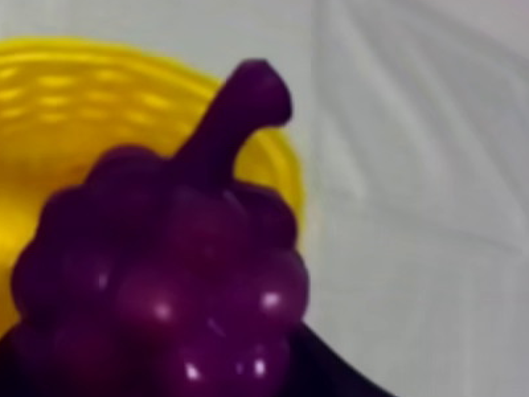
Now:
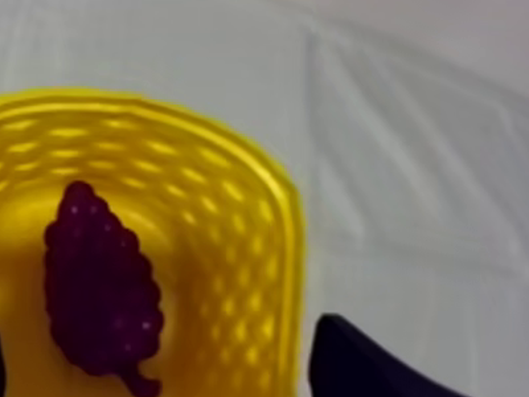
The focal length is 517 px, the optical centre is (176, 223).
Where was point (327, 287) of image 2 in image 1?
[323, 248]
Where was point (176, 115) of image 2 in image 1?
[172, 69]
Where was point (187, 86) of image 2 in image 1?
[189, 30]
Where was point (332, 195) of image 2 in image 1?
[333, 153]
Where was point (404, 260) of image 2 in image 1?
[401, 226]
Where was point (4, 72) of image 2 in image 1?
out of view
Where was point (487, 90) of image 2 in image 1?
[503, 57]
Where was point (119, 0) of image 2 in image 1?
out of view
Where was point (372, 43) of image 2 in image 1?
out of view
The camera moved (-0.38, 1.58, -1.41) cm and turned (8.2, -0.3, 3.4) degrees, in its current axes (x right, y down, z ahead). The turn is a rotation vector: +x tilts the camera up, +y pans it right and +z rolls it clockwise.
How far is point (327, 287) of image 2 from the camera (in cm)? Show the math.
In image 1: (323, 248)
Lens distortion: small
Corrected for the turn = (323, 248) rotated by (-8.2, 0.3, -3.4) degrees = (332, 314)
Shift in y = 314 - 287 = 27 px
Pixels from centre = 314 - 223 = 91 px
Depth = (focal length * move down - pixels from centre * move ahead) / shift = (517 * 1.58 - 91 * (-1.41)) / 27 = (816.86 - (-128.31)) / 27 = 945.17 / 27 = 35.0 cm
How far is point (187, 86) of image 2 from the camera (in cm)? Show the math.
In image 1: (189, 30)
Lens distortion: too large to triangulate
Depth ~ 36.8 cm
